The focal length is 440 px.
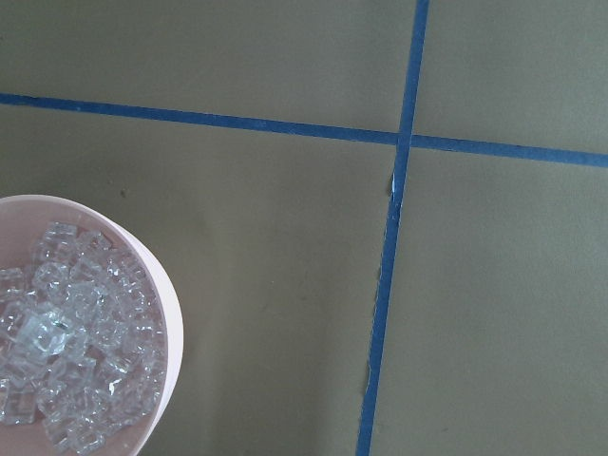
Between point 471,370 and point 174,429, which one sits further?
point 174,429

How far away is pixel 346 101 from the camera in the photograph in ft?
1.212

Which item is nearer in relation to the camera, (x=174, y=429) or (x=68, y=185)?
(x=174, y=429)

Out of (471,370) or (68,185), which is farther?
(68,185)

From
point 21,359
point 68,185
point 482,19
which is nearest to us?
point 21,359

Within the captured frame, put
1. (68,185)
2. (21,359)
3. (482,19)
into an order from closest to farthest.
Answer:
(21,359) → (482,19) → (68,185)

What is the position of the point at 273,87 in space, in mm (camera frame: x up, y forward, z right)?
(119, 378, -28)

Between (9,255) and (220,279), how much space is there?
165mm

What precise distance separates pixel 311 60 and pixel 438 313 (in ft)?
0.771

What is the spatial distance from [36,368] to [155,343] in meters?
0.094

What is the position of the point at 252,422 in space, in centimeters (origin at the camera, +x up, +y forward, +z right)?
(-15.9, 35.7, -4.3)

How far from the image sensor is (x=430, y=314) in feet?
1.142

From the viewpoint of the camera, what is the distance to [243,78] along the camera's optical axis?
382mm

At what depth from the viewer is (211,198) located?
1.235 ft

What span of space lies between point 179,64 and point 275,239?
17.9cm

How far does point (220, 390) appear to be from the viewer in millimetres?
362

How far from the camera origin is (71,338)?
1.064 ft

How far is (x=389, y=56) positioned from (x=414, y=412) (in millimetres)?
290

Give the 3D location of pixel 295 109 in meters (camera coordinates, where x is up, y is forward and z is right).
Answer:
(0.100, 0.374, -0.008)

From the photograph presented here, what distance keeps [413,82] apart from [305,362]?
0.247 meters

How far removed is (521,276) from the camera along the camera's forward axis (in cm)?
34.2

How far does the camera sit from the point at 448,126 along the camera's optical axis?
0.358 m

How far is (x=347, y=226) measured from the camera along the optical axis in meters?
0.361
